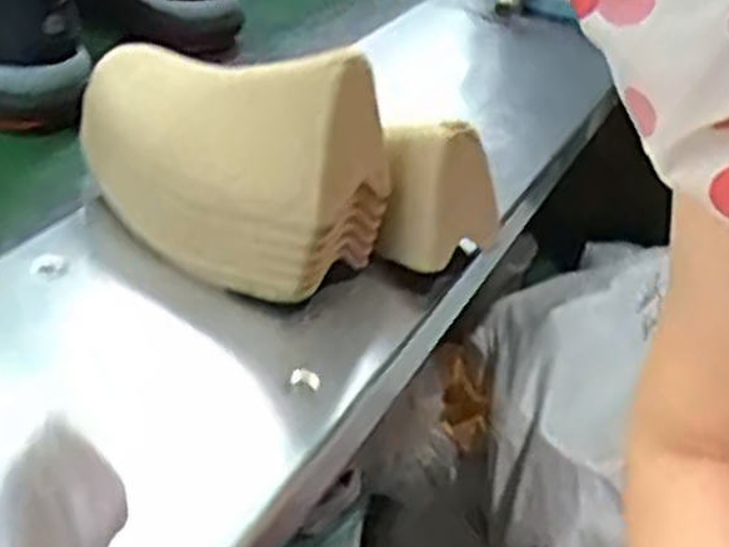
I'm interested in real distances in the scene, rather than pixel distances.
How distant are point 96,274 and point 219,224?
3.45 inches

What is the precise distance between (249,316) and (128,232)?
9.4 cm

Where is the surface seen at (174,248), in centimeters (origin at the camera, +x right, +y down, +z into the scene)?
(-11.0, -1.4, 55.7)

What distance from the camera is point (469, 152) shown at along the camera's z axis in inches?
23.46

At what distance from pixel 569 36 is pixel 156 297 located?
0.722m

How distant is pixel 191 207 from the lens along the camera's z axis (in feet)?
1.836

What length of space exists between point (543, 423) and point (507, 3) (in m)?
0.450

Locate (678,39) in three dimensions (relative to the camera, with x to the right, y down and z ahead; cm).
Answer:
(6.2, -4.6, 20.2)

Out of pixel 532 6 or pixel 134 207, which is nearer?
pixel 134 207

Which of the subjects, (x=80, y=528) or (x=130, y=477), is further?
(x=130, y=477)

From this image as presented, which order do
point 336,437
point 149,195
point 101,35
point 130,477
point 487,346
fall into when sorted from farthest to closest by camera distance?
point 487,346
point 101,35
point 130,477
point 149,195
point 336,437

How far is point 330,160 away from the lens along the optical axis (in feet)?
1.781

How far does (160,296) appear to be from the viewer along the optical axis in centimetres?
55.4

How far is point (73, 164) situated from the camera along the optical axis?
0.723 m

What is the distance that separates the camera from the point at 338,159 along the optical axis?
54.6 centimetres

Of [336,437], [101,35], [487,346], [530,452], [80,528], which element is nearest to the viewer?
[80,528]

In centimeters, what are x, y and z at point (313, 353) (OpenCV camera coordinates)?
(-3.1, 4.7, 57.7)

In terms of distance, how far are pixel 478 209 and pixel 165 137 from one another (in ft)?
0.644

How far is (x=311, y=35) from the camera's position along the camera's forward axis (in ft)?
3.411

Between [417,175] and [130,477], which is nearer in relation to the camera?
[417,175]

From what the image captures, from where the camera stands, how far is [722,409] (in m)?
0.299

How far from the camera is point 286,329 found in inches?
22.41

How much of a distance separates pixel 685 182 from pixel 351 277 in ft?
1.329
